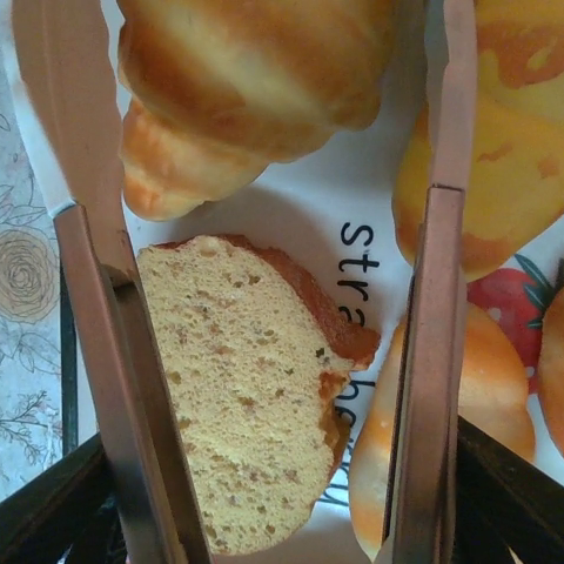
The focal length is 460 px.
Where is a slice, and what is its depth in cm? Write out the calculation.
Location: (239, 401)
Opposite edges: (242, 238), (311, 507)
Size in pixels = sqrt((311 - 242)^2 + (507 - 238)^2) = 278 px
Real size ≈ 9.2 cm
Depth = focal length * real size / size in pixels = 460 * 9.2 / 278 = 15.2 cm
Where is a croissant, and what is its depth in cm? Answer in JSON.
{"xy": [239, 82], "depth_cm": 11.1}
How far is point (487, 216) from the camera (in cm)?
12.5
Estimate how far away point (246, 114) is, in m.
0.117
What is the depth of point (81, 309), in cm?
7.6
